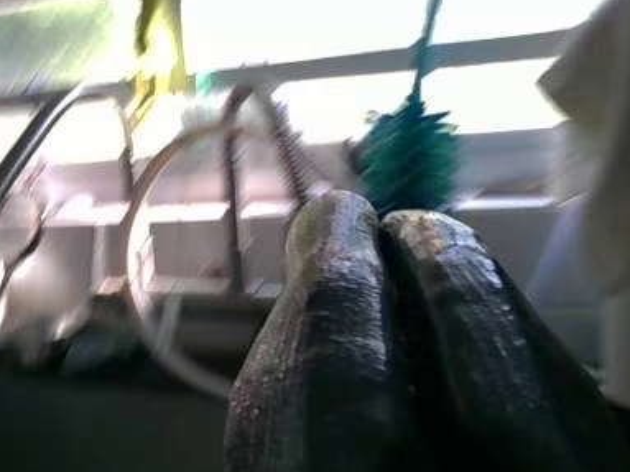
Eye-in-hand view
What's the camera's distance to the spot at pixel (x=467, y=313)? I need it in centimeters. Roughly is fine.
about 6 centimeters
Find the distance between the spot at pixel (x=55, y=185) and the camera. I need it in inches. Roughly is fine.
about 26 inches
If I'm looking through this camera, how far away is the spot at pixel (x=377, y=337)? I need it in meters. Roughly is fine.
about 0.06 meters
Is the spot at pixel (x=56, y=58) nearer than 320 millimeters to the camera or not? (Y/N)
N
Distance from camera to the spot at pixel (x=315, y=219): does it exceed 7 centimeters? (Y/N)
Y
